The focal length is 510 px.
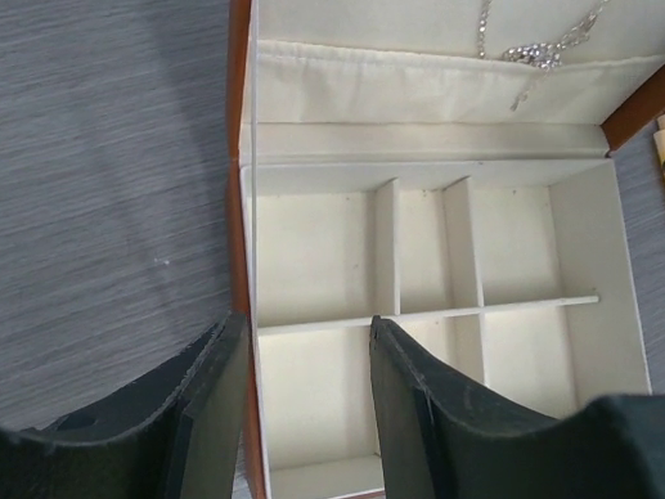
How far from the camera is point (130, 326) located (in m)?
0.280

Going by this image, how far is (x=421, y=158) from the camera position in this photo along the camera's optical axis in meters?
0.282

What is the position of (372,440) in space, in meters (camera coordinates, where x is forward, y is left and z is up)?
(0.299, -0.024, -0.114)

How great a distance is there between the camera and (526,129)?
29.6cm

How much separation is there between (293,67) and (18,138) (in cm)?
17.1

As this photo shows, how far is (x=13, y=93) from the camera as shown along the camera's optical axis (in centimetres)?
28.3

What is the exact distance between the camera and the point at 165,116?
0.303 meters

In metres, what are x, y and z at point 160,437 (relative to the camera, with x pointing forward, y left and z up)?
(0.064, 0.022, -0.024)

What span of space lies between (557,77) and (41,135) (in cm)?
28.2

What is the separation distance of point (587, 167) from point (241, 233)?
219 mm

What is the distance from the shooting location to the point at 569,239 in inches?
13.48

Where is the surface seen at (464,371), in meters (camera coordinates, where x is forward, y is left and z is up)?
(0.321, -0.084, -0.078)

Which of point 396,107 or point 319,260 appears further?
point 319,260

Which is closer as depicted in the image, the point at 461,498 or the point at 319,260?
the point at 461,498

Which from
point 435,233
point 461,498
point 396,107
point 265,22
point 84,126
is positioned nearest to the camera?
point 461,498

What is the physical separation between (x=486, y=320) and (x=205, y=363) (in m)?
0.261

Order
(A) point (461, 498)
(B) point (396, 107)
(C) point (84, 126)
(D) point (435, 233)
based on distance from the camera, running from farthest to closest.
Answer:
(D) point (435, 233) > (C) point (84, 126) > (B) point (396, 107) > (A) point (461, 498)

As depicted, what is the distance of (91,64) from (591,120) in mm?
298

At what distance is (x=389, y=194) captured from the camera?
0.301 metres

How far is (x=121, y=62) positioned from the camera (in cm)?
30.2

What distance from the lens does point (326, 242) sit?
31.1cm

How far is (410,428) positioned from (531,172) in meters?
0.266
